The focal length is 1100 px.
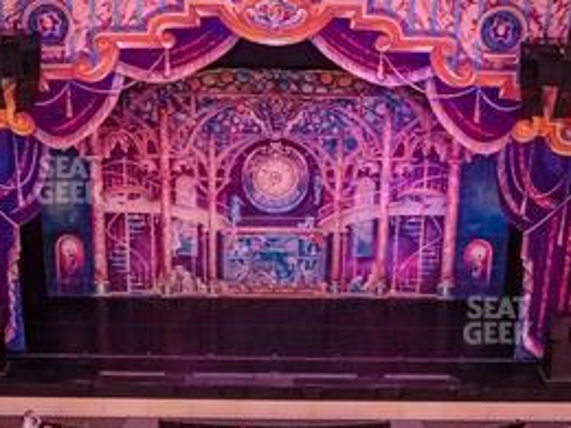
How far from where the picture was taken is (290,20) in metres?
15.3

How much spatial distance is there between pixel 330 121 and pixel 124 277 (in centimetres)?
450

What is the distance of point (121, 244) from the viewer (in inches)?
748

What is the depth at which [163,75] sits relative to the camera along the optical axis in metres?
15.8

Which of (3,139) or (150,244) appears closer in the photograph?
(3,139)

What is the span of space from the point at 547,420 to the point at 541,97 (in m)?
5.08

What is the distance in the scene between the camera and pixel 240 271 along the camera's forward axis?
19.2 metres

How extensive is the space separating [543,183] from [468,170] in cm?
246

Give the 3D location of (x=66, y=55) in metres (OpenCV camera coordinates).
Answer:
(-3.07, -2.22, 15.51)

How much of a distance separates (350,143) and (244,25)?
3925 millimetres

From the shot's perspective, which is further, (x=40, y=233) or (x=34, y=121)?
(x=40, y=233)

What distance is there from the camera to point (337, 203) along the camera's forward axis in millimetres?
18844

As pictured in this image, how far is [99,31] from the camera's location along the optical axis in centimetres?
1538

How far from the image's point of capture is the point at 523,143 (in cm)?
1624

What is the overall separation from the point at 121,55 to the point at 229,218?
13.8ft

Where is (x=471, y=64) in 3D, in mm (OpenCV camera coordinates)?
(2627, -2113, 15604)

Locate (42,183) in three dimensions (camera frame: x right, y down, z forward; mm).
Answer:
(-3710, -469, 16855)

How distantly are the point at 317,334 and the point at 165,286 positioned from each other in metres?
2.92

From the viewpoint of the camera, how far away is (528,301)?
17108 mm

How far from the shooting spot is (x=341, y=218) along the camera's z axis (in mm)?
18936

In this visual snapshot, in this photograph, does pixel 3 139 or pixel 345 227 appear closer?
pixel 3 139
